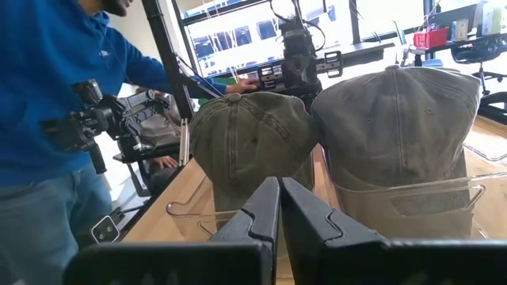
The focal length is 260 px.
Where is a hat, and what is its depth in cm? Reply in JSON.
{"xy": [254, 131], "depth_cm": 32.2}
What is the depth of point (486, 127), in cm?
49.8
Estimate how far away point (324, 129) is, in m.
0.315
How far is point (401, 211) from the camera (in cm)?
23.3
